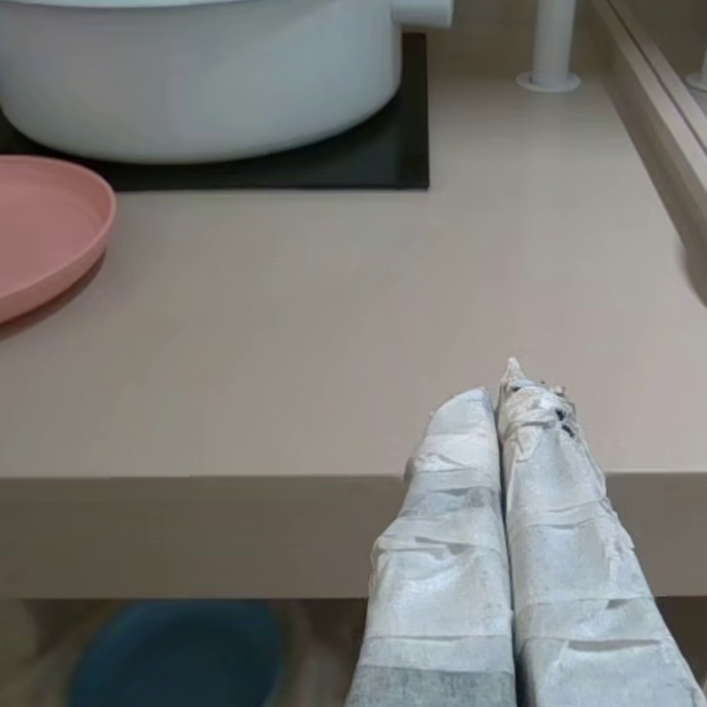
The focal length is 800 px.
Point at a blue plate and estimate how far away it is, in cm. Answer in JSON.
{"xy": [174, 687], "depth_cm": 69.0}
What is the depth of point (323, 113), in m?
0.536
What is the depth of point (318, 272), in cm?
41.6
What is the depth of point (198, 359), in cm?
36.4
